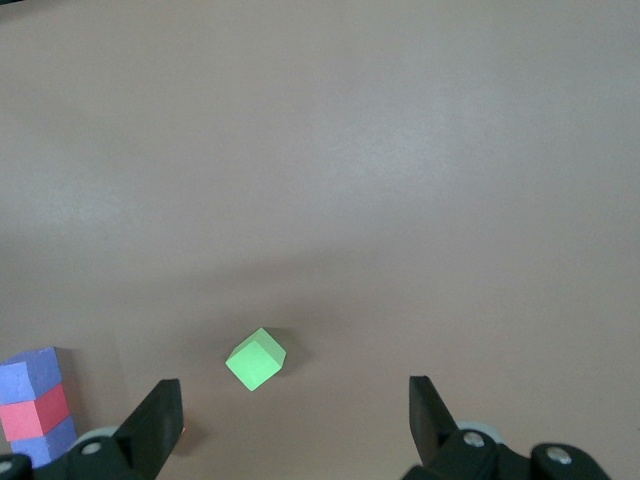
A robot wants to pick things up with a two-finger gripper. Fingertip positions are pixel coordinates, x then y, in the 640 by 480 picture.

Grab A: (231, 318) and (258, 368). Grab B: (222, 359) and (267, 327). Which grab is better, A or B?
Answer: B

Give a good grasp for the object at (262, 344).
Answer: [[229, 353], [286, 361]]

